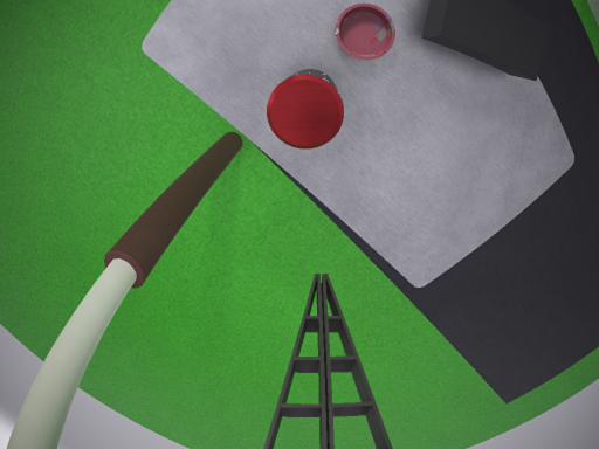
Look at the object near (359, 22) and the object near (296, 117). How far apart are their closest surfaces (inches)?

1.4

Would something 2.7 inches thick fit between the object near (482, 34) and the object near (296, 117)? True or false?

True.

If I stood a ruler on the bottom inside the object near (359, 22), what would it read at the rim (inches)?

0.6

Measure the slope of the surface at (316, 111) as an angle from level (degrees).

0

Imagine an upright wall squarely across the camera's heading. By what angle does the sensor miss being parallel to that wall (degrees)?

59

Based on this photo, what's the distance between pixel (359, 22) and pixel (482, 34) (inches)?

5.4

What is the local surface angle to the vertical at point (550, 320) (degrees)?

90

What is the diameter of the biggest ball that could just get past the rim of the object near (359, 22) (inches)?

2.3

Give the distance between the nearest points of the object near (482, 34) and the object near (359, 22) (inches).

1.4

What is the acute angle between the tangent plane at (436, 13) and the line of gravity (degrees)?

0

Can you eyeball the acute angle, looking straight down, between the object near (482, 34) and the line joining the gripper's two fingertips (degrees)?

10

